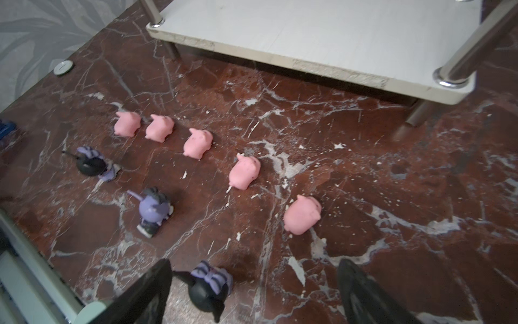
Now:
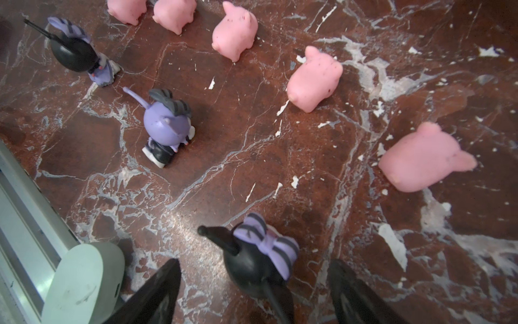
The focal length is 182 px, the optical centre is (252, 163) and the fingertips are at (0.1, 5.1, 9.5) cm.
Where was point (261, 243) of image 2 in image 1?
[205, 276]
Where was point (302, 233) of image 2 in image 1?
[243, 271]
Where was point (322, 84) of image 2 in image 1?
[247, 175]
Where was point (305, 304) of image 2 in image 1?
[247, 320]
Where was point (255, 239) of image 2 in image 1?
[202, 274]
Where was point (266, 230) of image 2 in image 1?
[211, 268]
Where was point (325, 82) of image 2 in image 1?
[249, 173]
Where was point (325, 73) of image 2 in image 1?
[248, 169]
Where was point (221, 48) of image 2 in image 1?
[189, 155]
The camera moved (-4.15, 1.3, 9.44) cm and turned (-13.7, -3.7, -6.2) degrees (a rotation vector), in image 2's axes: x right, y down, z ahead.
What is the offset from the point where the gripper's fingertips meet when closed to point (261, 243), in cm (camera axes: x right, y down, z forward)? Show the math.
In image 1: (205, 276)
Lens distortion: small
Without the rotation = (205, 276) rotated by (13.7, 3.7, 6.2) degrees = (213, 217)
Disparity in x = 213 - 261 = -48 px
Pixels from centre = 213 - 252 = -39 px
Depth = (focal length * move right - pixels from centre * move ahead) / disparity = (182 * (-4.15) - (-39) * 9.44) / (-48) = (-755.3 - (-368.16)) / (-48) = -387.14 / (-48) = 8.1 cm
Right of the camera: about 0.4 cm
Down from the camera: about 3.3 cm
Offset = (right, down, depth) - fingertips = (0.4, 3.3, 8.1) - (0.1, 5.1, 9.5) = (0.3, -1.8, -1.4) cm
If I closed now, would that point be between the fingertips? no
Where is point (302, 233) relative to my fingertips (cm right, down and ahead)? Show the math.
In image 1: (243, 271)
Lens distortion: small
Without the rotation = (243, 271) rotated by (13.7, 3.7, 6.2) degrees = (247, 218)
Disparity in x = 247 - 302 = -55 px
Pixels from centre = 247 - 252 = -5 px
Depth = (focal length * move right - pixels from centre * move ahead) / disparity = (182 * (-4.15) - (-5) * 9.44) / (-55) = (-755.3 - (-47.2)) / (-55) = -708.1 / (-55) = 12.9 cm
Right of the camera: about 3.5 cm
Down from the camera: about 4.6 cm
Offset = (right, down, depth) - fingertips = (3.5, 4.6, 12.9) - (0.1, 5.1, 9.5) = (3.4, -0.5, 3.4) cm
If I closed now, would that point be between the fingertips? no
